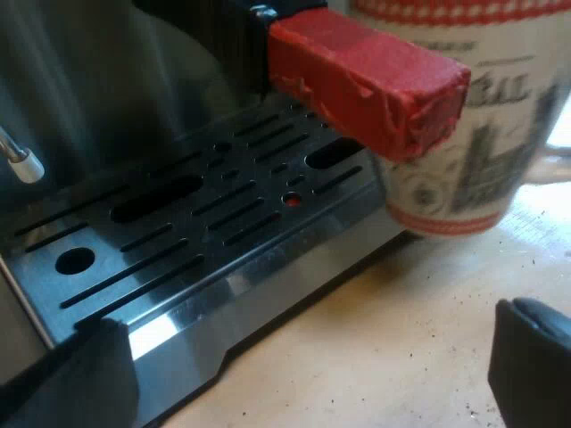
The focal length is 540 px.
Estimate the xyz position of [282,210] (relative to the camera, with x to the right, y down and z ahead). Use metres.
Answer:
(-0.005, -0.009, 0.279)

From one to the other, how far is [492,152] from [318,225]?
96mm

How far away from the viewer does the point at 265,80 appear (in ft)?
0.45

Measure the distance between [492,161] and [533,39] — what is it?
0.170 feet

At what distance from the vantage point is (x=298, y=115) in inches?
13.73

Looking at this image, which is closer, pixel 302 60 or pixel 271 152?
pixel 302 60

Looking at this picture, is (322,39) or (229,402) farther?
(229,402)

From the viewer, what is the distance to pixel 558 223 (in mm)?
344

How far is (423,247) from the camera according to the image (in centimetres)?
33.4

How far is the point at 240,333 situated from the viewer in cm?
25.9

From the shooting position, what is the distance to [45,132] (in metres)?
0.28

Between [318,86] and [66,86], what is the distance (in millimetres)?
201

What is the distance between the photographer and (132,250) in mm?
265

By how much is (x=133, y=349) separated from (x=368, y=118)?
0.513 ft

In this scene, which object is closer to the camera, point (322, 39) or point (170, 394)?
point (322, 39)

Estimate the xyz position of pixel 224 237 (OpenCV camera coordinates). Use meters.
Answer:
(-0.034, 0.005, 0.267)

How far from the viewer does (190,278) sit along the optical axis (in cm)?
24.9

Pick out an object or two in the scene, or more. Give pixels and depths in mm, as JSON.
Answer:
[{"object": "drip tray", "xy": [204, 224], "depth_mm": 275}, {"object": "wooden table", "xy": [375, 357], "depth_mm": 278}, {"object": "mug", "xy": [482, 143], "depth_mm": 204}]
